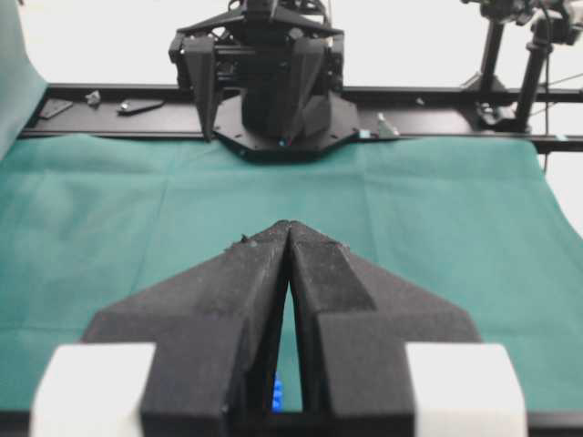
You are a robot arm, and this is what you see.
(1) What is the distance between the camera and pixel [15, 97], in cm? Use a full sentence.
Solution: The range from the camera to pixel [15, 97] is 67.7 centimeters.
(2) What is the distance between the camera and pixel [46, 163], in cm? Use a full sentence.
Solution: The range from the camera to pixel [46, 163] is 63.6 centimeters.
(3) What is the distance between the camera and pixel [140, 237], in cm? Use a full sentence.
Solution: The range from the camera to pixel [140, 237] is 54.9 centimeters.
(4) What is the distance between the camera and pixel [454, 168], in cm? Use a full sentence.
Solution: The range from the camera to pixel [454, 168] is 65.2 centimeters.
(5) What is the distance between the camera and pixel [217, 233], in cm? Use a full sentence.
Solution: The range from the camera to pixel [217, 233] is 56.1 centimeters.
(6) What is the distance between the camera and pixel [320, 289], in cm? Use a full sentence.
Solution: The range from the camera to pixel [320, 289] is 7.6 centimeters.
